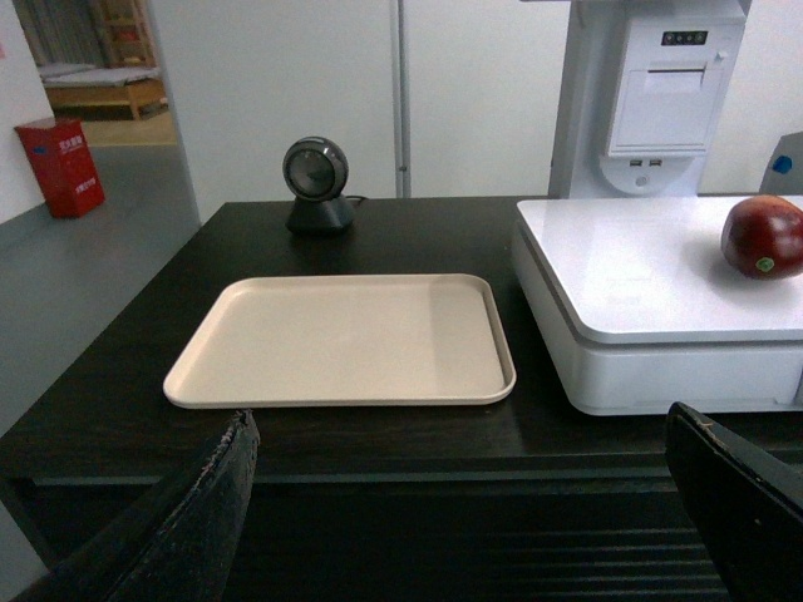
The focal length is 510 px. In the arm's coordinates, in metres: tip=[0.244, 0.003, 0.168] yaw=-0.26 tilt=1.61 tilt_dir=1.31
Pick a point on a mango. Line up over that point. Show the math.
Mango: pixel (764, 237)
Going straight down, the gripper lands: below the image
Error right in the image ≈ 0.259 m
Error up in the image ≈ 0.282 m
Image right, in the arm's axes = (cos(yaw), sin(yaw)) = (cos(-0.26), sin(-0.26)) = (0.966, -0.257)
Image up, in the arm's axes = (-sin(yaw), cos(yaw)) = (0.257, 0.966)
Move = error right * image right + error up * image up = 0.259 * (0.966, -0.257) + 0.282 * (0.257, 0.966) = (0.323, 0.206) m
New position = tip + move = (0.244, 0.003) + (0.323, 0.206) = (0.567, 0.209) m
Length of the move = sqrt(0.323^2 + 0.206^2) = 0.383 m
Lined up before moving (within 0.02 m)? 0.383 >= 0.02, so no
